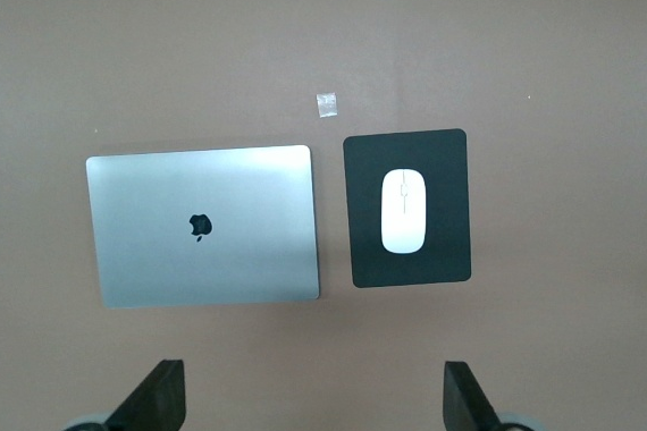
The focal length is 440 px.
### Is the 4 cm opening of the gripper wide enough for the mouse near column 403, row 184?
a: No
b: Yes
a

### Given the location of the small pale scrap near column 325, row 99, what camera-frame translation (left/right, up/down, forward/back) would bring the mouse near column 403, row 184 to it?
a: left 10.4 cm, then up 11.2 cm, then back 1.1 cm
b: right 10.4 cm, then down 11.2 cm, then back 1.1 cm
c: right 10.4 cm, then up 11.2 cm, then back 1.1 cm
d: left 10.4 cm, then down 11.2 cm, then back 1.1 cm
a

